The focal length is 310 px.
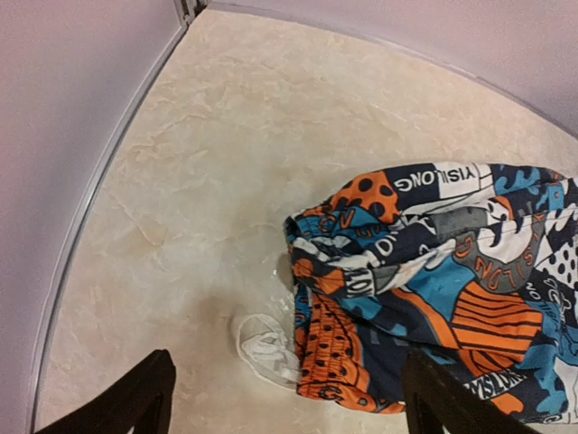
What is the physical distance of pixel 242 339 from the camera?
0.754 ft

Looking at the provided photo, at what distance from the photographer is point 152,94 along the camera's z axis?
0.956 ft

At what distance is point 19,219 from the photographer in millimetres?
197

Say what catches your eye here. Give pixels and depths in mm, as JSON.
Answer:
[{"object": "garment", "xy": [433, 281], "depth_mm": 199}]

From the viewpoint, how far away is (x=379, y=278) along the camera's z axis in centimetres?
18.4

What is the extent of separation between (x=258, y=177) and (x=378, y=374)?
0.19 meters

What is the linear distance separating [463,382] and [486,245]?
4.77 inches

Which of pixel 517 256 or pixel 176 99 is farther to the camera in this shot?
pixel 176 99

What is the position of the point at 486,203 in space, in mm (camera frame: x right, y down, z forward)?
(183, -8, 241)

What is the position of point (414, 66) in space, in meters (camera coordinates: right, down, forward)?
(0.152, -0.172, 0.315)

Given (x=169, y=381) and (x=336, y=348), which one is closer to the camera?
(x=169, y=381)

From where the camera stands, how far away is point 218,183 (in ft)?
0.87

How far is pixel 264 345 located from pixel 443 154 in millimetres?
249

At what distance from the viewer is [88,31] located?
0.22 metres

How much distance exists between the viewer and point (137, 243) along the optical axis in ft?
0.81

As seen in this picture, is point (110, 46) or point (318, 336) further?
point (110, 46)

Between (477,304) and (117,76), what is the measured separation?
40.9 cm

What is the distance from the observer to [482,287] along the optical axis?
0.21 meters
